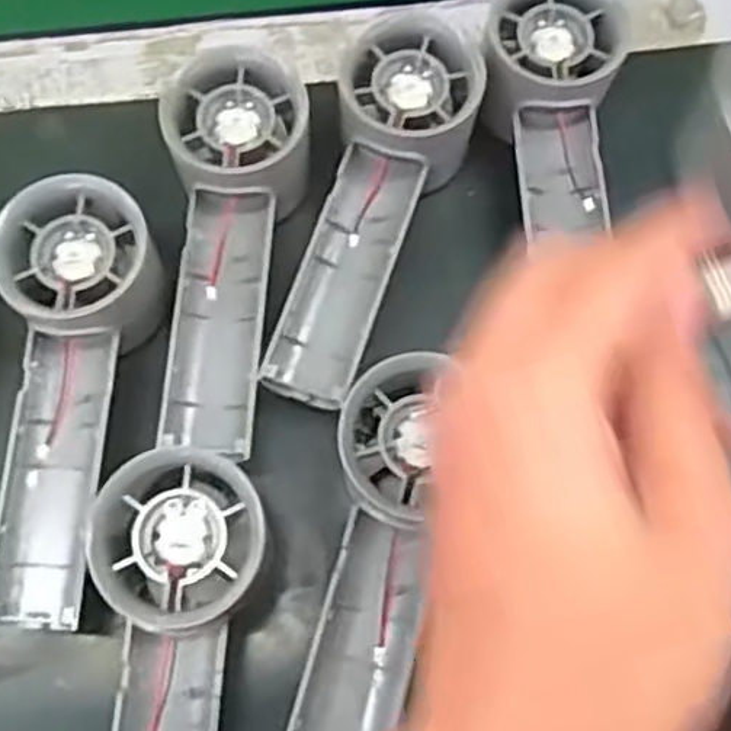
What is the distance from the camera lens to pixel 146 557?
304 millimetres

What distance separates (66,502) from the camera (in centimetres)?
33.3

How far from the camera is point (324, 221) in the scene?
0.36 metres

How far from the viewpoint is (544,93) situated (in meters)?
0.35

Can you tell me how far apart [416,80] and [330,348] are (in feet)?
0.38

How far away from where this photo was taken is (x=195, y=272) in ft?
1.15

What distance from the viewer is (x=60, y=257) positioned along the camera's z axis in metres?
0.33

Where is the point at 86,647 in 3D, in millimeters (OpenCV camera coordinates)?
(-106, 105, 344)

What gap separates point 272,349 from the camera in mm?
343

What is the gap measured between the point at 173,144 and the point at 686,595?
0.25m

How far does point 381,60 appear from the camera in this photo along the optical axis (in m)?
0.36

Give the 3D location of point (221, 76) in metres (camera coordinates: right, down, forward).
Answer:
(-0.058, -0.116, 0.348)

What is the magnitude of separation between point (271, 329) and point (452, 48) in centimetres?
13.5

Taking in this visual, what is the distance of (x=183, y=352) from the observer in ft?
1.12

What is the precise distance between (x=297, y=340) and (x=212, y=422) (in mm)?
45

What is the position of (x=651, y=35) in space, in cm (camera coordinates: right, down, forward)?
(13.5, -15.7, 41.8)

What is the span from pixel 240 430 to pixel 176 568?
0.06 m
